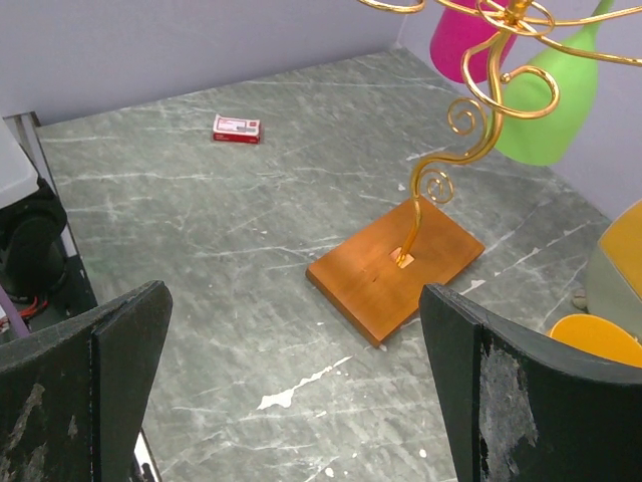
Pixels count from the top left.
- The spot at (268, 430) — depth (mm)?
- 417 mm.
- Range to the spot at (208, 433) (mm)?
- 407 mm.
- If I'm looking through this camera, how far away is the spot at (234, 244) (mm)?
- 541 mm.
- What's the camera depth reading for the spot at (124, 161) (mm)?
- 596 mm.
- Checking: how far is the spot at (384, 195) from my camera right now (mm)?
- 632 mm.
- Camera-to-spot at (262, 81) range (mm)?
- 757 mm.
- Give me the range from the camera to the spot at (317, 88). In mm, please.
- 770 mm.
- Tell me the distance between the spot at (262, 81) and the spot at (208, 433). In mm, please.
- 578 mm.
